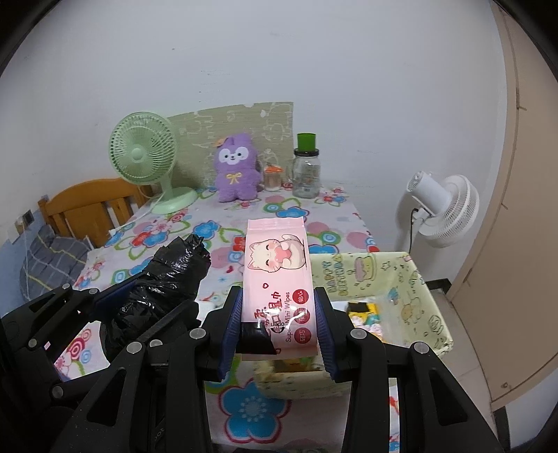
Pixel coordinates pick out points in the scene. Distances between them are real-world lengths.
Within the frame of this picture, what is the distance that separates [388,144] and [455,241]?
1.336 feet

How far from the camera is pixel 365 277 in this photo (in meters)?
0.27

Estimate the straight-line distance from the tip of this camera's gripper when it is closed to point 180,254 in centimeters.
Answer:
7.0

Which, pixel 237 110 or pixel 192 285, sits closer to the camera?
pixel 192 285

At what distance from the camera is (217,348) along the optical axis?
7.1 centimetres

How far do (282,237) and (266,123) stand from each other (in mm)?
610

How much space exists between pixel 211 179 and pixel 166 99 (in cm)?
34.5

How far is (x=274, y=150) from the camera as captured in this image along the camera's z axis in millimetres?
673

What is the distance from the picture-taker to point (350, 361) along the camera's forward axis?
0.07m

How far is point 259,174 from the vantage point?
631mm

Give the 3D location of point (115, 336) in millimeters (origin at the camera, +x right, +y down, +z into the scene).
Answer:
(-93, 56, 87)

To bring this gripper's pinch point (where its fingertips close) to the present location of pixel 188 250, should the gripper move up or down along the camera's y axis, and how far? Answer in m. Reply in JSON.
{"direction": "up", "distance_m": 0.029}

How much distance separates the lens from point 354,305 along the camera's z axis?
0.27 metres

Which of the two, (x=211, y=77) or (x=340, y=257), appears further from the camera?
(x=211, y=77)

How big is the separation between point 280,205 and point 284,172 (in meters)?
0.19

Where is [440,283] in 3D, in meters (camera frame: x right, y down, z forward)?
(1.051, 0.288, 1.074)

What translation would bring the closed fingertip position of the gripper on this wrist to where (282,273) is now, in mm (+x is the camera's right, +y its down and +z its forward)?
(2, -17, -9)

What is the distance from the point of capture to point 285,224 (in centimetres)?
14.3

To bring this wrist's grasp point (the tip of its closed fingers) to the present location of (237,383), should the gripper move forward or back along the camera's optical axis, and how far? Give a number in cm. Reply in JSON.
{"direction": "forward", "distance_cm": 9.0}

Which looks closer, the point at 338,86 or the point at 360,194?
the point at 338,86

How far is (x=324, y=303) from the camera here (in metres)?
0.10

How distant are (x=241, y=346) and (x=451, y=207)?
739 mm

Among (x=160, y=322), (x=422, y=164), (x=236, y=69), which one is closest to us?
(x=160, y=322)

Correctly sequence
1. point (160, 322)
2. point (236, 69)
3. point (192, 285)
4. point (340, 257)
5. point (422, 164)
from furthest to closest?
point (422, 164)
point (236, 69)
point (340, 257)
point (192, 285)
point (160, 322)

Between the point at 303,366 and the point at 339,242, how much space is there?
0.29 metres

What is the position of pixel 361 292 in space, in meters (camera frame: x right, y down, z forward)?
(0.121, 0.077, 0.286)

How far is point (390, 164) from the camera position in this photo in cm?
68.2
